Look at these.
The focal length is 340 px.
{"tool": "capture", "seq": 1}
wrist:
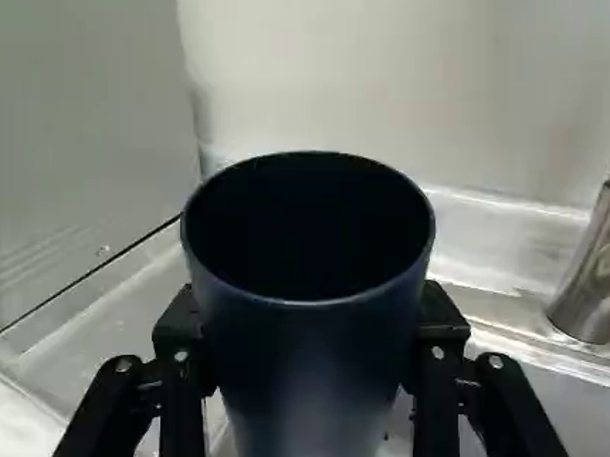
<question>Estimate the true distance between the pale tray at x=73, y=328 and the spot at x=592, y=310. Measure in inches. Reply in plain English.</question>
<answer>A string stretched from the pale tray at x=73, y=328 to the spot at x=592, y=310 would measure 19.1 inches.</answer>
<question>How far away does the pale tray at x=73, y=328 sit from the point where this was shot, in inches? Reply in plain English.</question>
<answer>The estimated depth of the pale tray at x=73, y=328 from the camera is 13.6 inches.</answer>
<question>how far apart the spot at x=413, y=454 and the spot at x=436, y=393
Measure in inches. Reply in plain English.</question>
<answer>The actual distance between the spot at x=413, y=454 and the spot at x=436, y=393 is close to 0.8 inches.</answer>
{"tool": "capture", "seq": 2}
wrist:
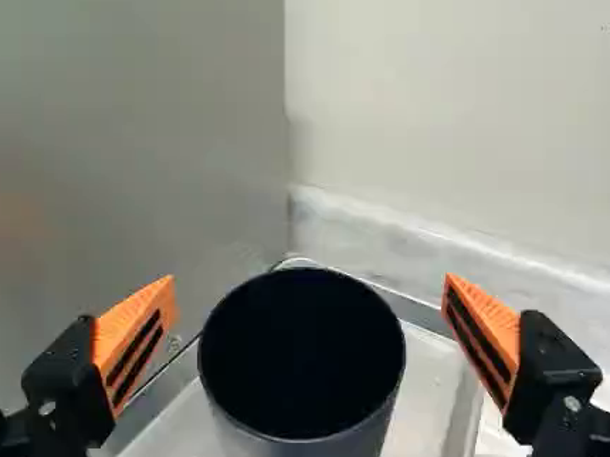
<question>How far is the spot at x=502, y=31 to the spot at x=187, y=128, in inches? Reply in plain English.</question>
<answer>As the crow flies, the spot at x=502, y=31 to the spot at x=187, y=128 is 10.4 inches.</answer>
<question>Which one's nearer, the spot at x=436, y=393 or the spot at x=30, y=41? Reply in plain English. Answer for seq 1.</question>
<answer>Of the spot at x=436, y=393 and the spot at x=30, y=41, the shallower in depth is the spot at x=436, y=393.</answer>
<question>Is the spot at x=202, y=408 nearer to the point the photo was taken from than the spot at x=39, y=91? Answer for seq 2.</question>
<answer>no</answer>
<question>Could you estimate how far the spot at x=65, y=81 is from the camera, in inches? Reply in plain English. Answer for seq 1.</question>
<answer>The spot at x=65, y=81 lies at roughly 11.7 inches from the camera.</answer>
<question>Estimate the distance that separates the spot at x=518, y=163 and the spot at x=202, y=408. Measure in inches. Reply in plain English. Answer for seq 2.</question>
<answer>The spot at x=202, y=408 lies at a distance from the spot at x=518, y=163 of about 14.0 inches.</answer>
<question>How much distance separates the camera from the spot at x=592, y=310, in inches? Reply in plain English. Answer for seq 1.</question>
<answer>Relative to the camera, the spot at x=592, y=310 sits at a depth of 11.7 inches.</answer>
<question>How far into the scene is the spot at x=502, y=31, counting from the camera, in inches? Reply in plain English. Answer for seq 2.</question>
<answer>Measured from the camera, the spot at x=502, y=31 is 10.5 inches away.</answer>
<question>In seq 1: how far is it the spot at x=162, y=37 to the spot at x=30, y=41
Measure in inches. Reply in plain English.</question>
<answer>From the spot at x=162, y=37 to the spot at x=30, y=41 it is 5.7 inches.</answer>
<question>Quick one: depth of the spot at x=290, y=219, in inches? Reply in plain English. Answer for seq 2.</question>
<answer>The distance between the lens and the spot at x=290, y=219 is 17.6 inches.</answer>
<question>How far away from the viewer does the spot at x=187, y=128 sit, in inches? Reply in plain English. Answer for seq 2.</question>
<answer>From the lens, the spot at x=187, y=128 is about 9.3 inches away.</answer>
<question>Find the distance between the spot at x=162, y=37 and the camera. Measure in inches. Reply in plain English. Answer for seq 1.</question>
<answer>Looking through the camera, the spot at x=162, y=37 is about 14.9 inches away.</answer>
